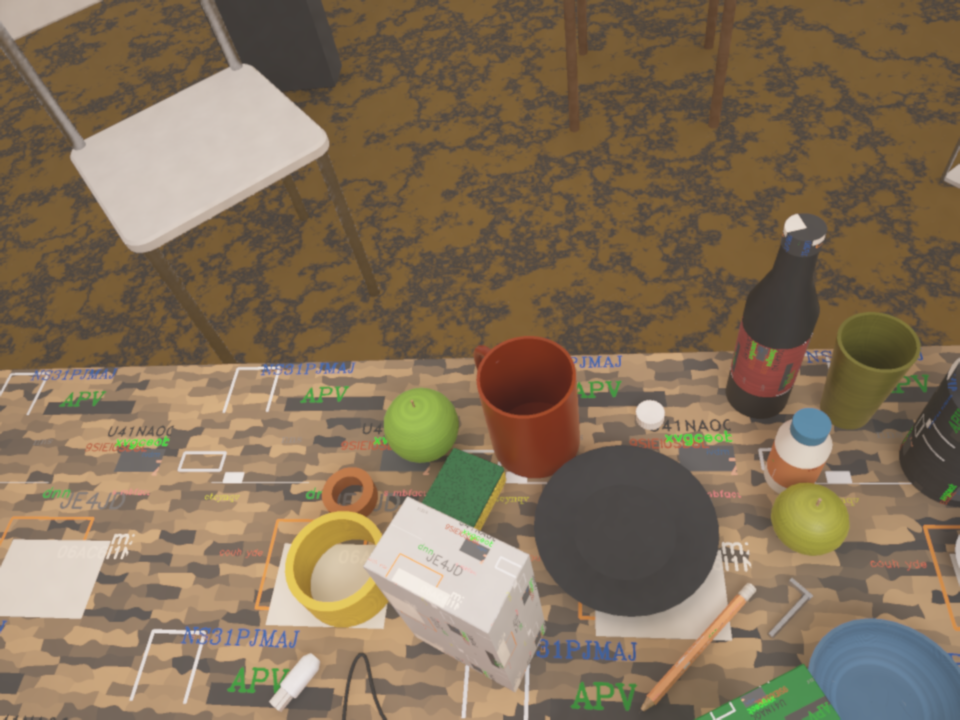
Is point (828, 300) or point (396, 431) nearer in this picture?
point (396, 431)

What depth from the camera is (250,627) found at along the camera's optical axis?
66.9cm

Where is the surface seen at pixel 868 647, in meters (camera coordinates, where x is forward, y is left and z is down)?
(0.577, -0.307, 0.228)

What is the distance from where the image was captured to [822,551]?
0.606m

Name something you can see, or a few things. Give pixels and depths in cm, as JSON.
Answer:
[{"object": "cap", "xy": [650, 415], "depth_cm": 72.7}, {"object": "plate", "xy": [626, 530], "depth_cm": 66.9}]

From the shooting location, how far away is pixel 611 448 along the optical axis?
2.315ft

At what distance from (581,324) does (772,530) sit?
1.038 metres

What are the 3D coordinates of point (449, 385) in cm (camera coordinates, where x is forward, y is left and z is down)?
(79.7, 3.3, 2.8)

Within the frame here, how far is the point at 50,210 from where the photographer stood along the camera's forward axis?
220.5cm

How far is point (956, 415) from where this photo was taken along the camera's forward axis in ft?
1.860

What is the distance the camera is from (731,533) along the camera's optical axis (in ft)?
2.158

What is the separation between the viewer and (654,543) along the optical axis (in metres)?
0.658

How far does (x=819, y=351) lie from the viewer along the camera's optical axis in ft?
2.482

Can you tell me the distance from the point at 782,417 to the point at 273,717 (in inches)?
21.41

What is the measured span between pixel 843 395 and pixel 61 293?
78.02 inches

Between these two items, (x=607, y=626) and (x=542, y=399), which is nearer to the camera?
(x=607, y=626)

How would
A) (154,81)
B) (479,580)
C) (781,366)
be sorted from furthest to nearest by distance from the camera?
(154,81)
(781,366)
(479,580)

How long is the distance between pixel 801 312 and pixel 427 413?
342 millimetres
